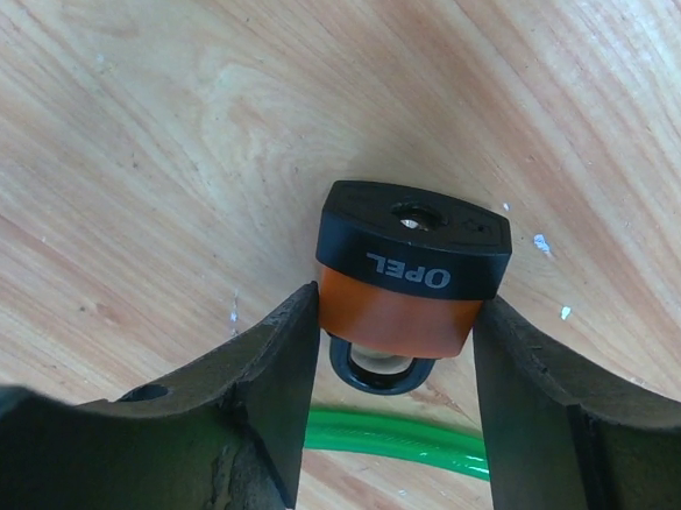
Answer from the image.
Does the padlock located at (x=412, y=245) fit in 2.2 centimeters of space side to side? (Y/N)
N
